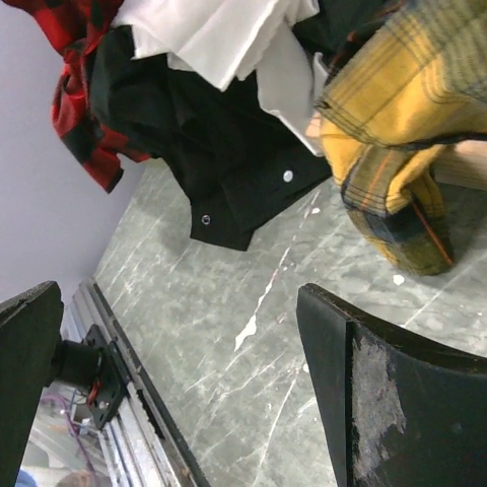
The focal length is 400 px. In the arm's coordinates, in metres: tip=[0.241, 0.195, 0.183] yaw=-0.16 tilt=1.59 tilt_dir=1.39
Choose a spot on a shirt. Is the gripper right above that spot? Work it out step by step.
Shirt: at (80, 61)
Going straight down, the gripper lands at: (430, 390)
Offset right in the picture ≈ -0.126 m
Offset up in the picture ≈ 0.333 m
Picture right, in the arm's axes = (cos(yaw), sin(yaw)) = (cos(-0.16), sin(-0.16)) = (0.987, -0.159)
Picture up, in the arm's axes = (-sin(yaw), cos(yaw)) = (0.159, 0.987)
Move = offset right · picture right + offset up · picture up = -0.126 · (0.987, -0.159) + 0.333 · (0.159, 0.987) = (-0.071, 0.349) m
New position = tip + move = (0.241, 0.195) + (-0.071, 0.349) = (0.170, 0.544) m
Length of the move = √((-0.071)² + 0.349²) = 0.356 m
Lined up (within 0.02 m)? 0.356 ≥ 0.02, so no
